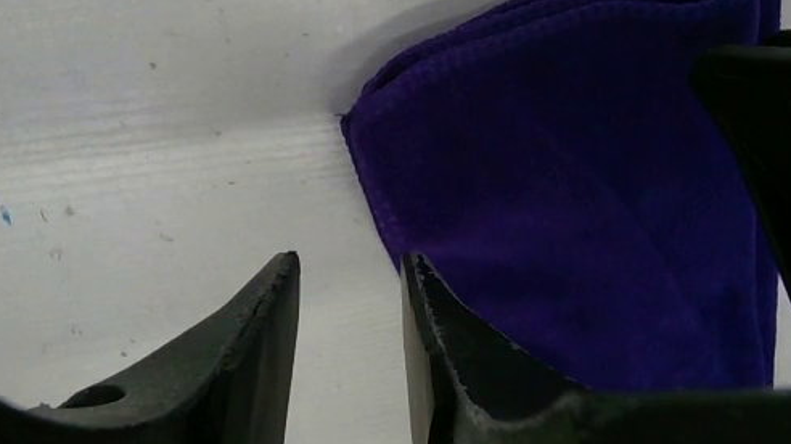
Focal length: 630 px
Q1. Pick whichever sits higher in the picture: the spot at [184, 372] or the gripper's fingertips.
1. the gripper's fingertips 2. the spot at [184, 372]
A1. 1. the gripper's fingertips

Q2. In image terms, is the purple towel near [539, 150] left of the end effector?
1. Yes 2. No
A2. 2. No

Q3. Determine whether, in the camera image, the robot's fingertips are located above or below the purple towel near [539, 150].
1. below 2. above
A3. 1. below

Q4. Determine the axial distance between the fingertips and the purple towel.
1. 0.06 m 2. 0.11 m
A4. 1. 0.06 m

